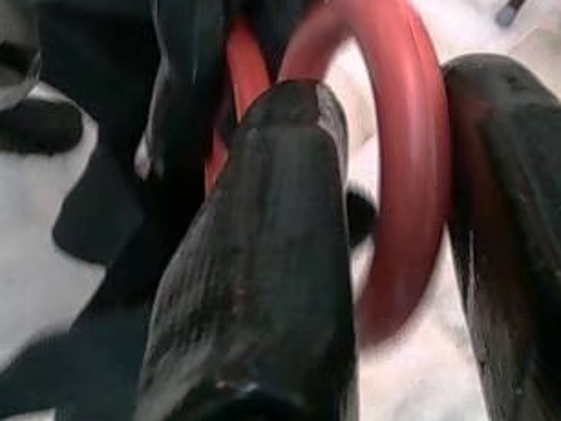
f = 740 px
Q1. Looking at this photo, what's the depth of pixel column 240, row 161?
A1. Around 7.5 cm

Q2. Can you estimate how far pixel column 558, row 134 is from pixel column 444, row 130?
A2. Around 1.3 cm

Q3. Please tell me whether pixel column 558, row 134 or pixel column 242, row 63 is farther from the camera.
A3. Pixel column 242, row 63

